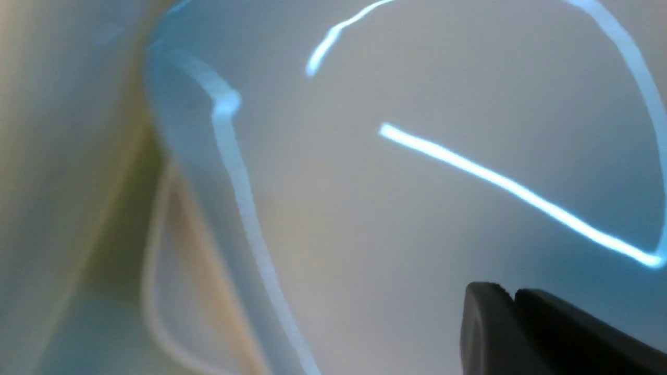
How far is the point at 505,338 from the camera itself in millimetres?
88

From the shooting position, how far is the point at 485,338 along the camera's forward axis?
8.9 cm

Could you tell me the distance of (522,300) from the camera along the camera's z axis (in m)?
0.107
